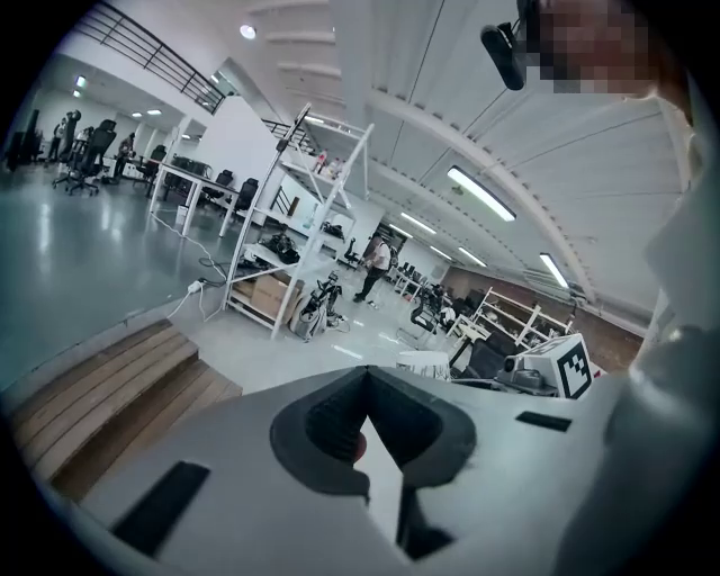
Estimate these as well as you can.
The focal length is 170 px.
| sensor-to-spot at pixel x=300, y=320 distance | 5.3 feet |
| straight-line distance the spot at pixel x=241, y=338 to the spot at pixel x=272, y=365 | 1.2 feet |
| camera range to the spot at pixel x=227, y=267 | 5.1 feet |
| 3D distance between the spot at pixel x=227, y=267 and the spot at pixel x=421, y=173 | 11.7 feet |
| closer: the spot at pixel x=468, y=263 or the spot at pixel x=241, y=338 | the spot at pixel x=241, y=338 |
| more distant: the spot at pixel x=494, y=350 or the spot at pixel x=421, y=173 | the spot at pixel x=421, y=173 |
